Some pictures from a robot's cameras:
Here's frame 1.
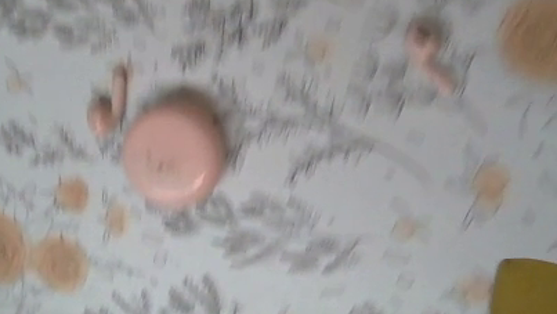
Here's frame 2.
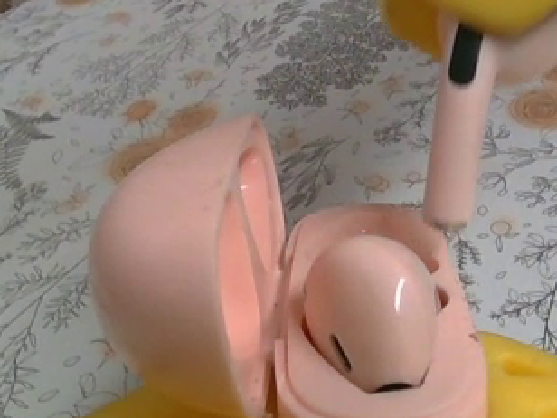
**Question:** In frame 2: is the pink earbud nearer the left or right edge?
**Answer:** right

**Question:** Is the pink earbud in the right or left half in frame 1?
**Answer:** left

